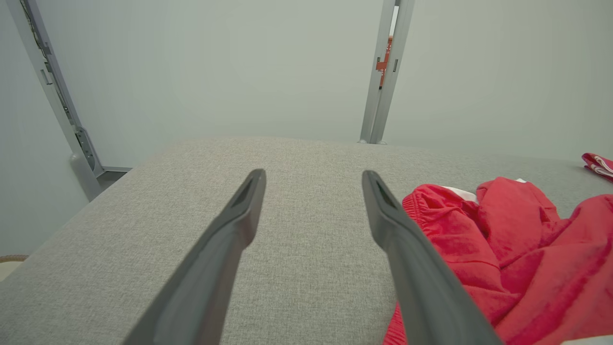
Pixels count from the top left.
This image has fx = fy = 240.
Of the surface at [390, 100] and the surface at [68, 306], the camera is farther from the surface at [390, 100].
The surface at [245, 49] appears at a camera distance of 67 centimeters.
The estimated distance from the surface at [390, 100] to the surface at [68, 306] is 79 centimeters.
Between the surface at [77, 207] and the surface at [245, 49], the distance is 66 centimeters.
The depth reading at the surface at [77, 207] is 63 centimeters.
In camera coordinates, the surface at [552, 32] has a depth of 61 centimeters.
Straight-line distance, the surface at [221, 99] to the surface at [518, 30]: 88 centimeters.
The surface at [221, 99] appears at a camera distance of 74 centimeters.
